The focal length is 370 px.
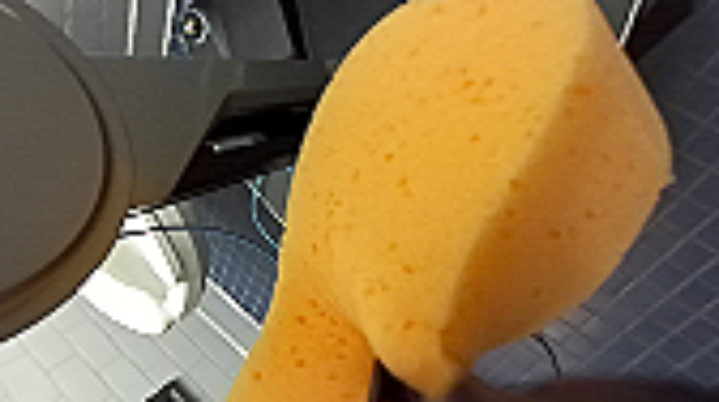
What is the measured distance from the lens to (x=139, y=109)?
0.19 metres

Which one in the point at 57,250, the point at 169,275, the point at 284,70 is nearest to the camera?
the point at 57,250

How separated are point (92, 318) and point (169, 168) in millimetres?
1210

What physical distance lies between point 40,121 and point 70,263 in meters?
0.05

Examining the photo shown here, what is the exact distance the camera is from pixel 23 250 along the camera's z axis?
116 mm

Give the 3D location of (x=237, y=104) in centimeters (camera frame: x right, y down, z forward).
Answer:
(-7.3, -6.5, 24.3)

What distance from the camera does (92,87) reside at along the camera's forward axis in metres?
0.14

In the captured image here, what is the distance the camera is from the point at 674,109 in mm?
489

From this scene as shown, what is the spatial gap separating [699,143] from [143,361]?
53.07 inches

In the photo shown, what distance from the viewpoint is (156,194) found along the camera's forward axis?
193 mm

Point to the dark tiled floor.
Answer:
[652, 284]

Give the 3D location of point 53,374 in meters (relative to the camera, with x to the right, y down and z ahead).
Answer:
(-0.820, 0.472, 1.028)

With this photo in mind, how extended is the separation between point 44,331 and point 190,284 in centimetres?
75.4

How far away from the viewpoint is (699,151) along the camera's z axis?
0.49 m

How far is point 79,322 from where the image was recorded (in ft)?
3.64

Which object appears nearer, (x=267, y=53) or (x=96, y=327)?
(x=267, y=53)

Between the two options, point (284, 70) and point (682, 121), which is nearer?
point (284, 70)

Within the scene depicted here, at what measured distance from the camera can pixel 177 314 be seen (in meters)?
0.70
